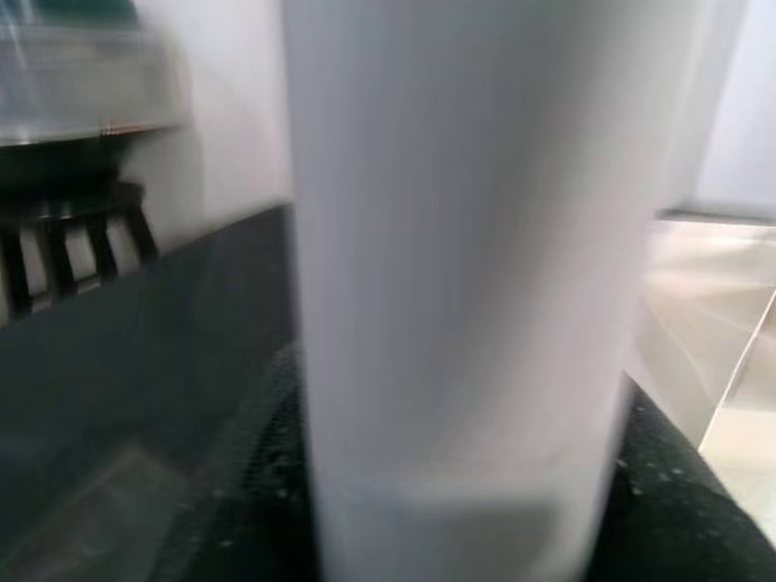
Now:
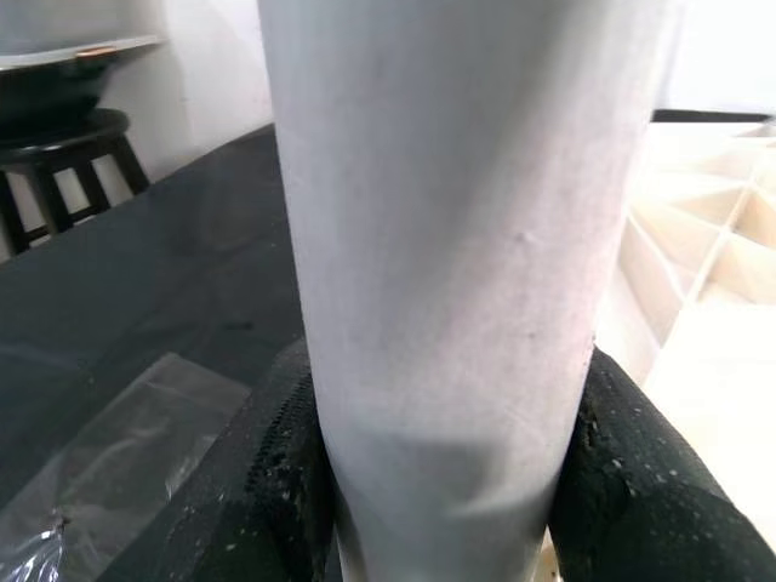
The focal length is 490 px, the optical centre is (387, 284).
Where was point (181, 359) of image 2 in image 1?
[147, 460]
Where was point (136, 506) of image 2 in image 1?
out of view
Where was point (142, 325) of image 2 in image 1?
[114, 414]
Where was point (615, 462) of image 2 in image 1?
moved
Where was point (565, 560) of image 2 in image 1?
out of view
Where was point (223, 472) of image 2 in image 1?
on the gripper
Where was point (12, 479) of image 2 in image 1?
out of view
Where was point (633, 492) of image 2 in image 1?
on the gripper
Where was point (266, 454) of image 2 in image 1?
on the gripper
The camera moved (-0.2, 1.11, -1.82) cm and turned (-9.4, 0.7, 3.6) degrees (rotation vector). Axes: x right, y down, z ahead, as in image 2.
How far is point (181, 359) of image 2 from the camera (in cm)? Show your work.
In image 1: (147, 460)
Lens distortion: small
With the camera's turn undone = (147, 460) rotated by (9.4, -0.7, -3.6) degrees = (159, 388)
Shift in y = 388 − 359 = 29 px
Pixels from centre = 388 − 284 = 104 px
Depth = (focal length × move down − pixels from centre × move ahead) ÷ shift = (490 × 1.11 − 104 × (-1.82)) ÷ 29 = (543.9 − (-189.28)) ÷ 29 = 733.18 ÷ 29 = 25.3 cm
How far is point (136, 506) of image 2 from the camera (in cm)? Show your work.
In image 1: out of view, so can't triangulate
Depth by eye ≈ 18.5 cm
